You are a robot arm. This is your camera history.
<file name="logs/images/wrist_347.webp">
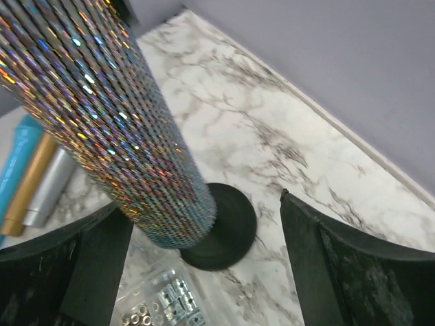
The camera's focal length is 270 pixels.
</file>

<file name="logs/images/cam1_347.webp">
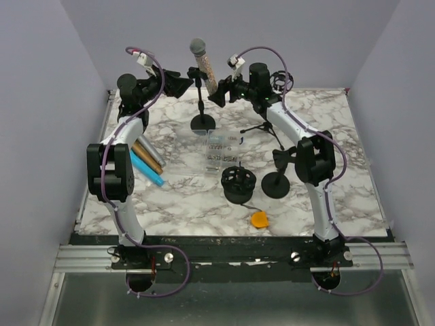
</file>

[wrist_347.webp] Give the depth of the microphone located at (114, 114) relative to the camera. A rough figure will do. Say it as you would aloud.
Nine centimetres
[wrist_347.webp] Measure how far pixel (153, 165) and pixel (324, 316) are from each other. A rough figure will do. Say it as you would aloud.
Eight centimetres
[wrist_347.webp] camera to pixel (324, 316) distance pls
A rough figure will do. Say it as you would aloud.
Nine centimetres
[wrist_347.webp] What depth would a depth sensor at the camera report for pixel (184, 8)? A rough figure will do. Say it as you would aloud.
Sixty-one centimetres
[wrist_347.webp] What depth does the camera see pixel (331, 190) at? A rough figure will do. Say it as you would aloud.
Thirty-four centimetres
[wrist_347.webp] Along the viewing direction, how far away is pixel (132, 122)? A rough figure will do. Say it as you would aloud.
Nine centimetres
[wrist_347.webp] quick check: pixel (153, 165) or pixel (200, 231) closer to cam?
Pixel (153, 165)
